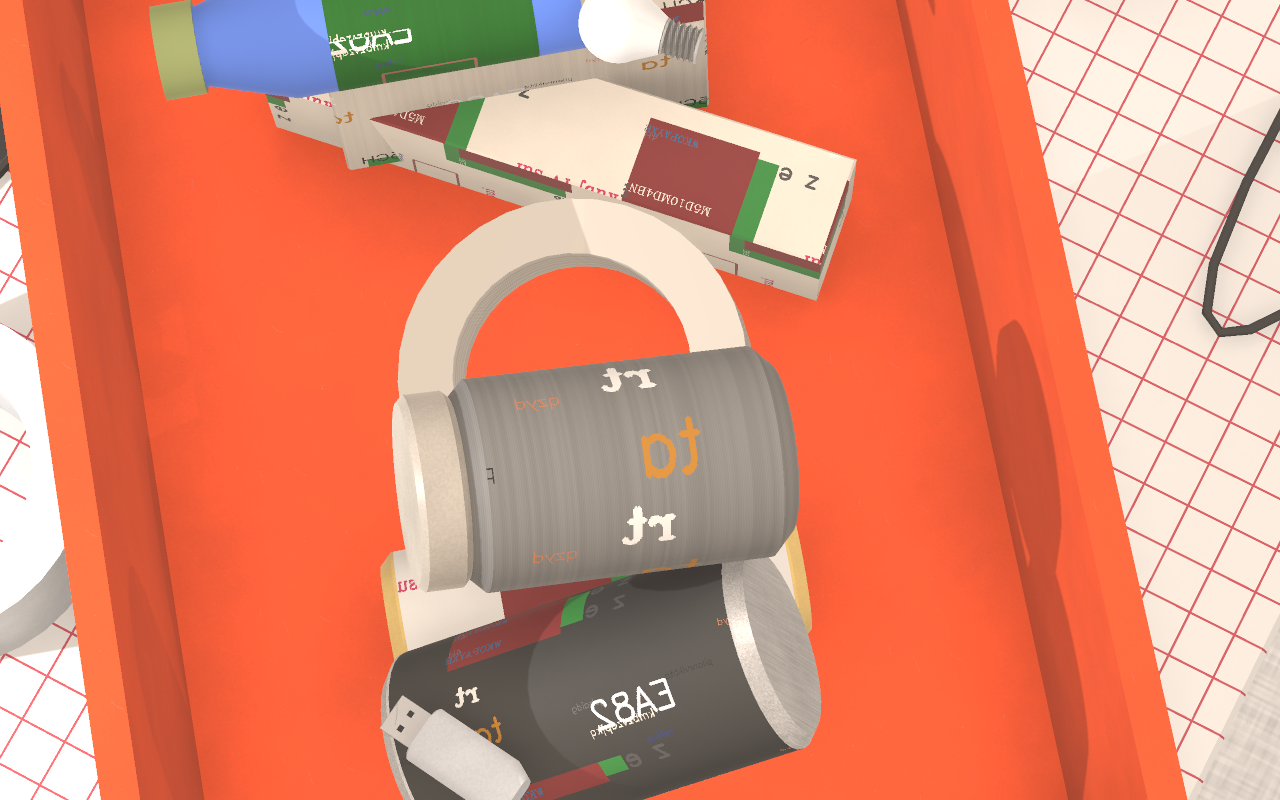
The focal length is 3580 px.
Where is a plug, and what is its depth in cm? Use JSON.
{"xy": [455, 754], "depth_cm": 106.7}
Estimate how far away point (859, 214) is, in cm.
122.5
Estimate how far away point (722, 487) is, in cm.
102.9
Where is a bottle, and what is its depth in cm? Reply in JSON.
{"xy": [347, 41], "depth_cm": 111.4}
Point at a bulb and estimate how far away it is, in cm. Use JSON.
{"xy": [636, 32], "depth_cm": 110.5}
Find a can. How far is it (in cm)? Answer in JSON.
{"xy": [625, 684], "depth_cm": 106.3}
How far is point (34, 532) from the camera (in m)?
1.154
